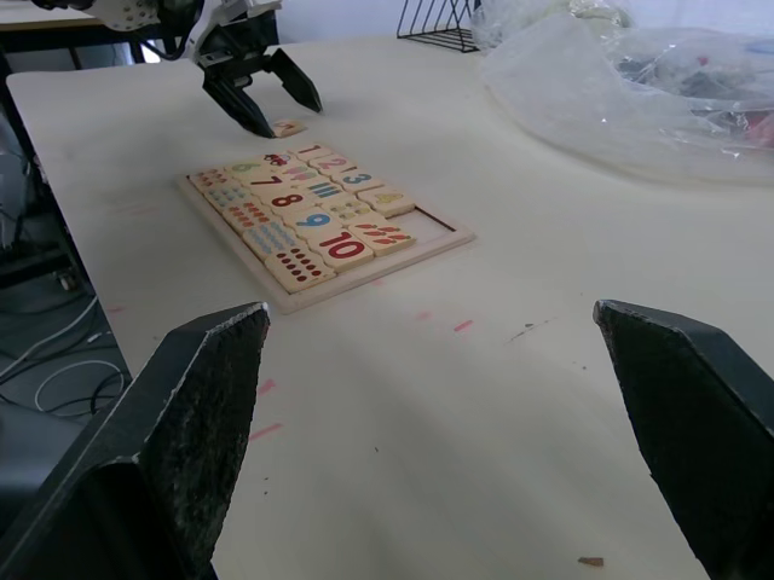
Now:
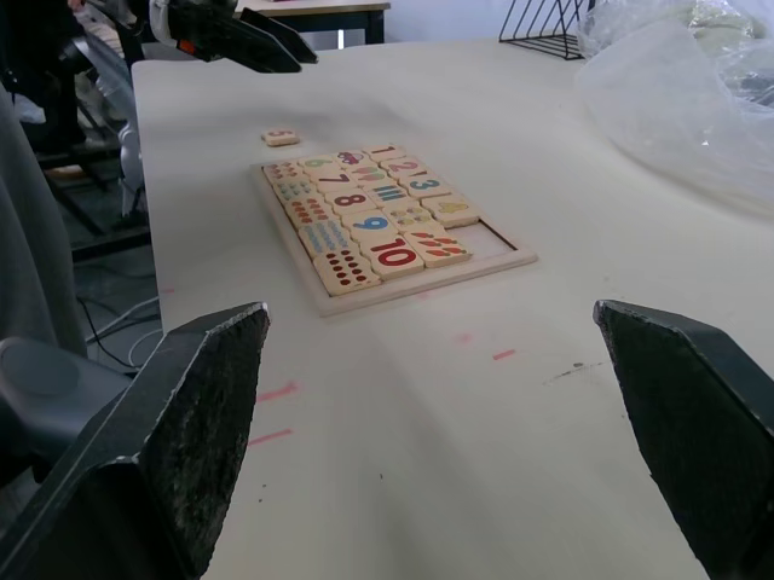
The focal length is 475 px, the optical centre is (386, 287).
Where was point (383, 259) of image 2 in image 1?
[334, 252]
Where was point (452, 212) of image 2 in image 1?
[389, 202]
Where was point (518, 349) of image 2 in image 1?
[475, 320]
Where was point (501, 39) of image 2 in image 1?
[399, 35]
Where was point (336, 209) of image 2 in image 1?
[276, 210]
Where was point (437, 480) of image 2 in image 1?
[429, 446]
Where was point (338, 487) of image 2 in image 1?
[338, 469]
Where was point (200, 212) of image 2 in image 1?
[129, 227]
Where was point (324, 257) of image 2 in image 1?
[275, 258]
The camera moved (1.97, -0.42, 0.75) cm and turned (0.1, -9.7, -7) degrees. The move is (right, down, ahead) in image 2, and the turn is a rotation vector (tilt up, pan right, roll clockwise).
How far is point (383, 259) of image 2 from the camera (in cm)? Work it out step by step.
Match in image 1: (334, 252)
Lens distortion: small
Corrected for the turn = (334, 252) rotated by (-0.1, 9.7, 7) degrees = (419, 252)
Shift in x = 419 - 383 = 36 px
Pixels from centre = 419 - 386 = 33 px
Depth = (focal length × move right - pixels from centre × move ahead) / shift = (475 × 1.97 - 33 × 0.75) / 36 = (935.75 - 24.75) / 36 = 911 / 36 = 25.3 cm
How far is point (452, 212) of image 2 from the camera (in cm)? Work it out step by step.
Match in image 1: (389, 202)
Lens distortion: small
Corrected for the turn = (389, 202) rotated by (-0.1, 9.7, 7) degrees = (481, 207)
Shift in x = 481 - 452 = 29 px
Pixels from centre = 481 - 386 = 95 px
Depth = (focal length × move right - pixels from centre × move ahead) / shift = (475 × 1.97 - 95 × 0.75) / 29 = (935.75 - 71.25) / 29 = 864.5 / 29 = 29.8 cm
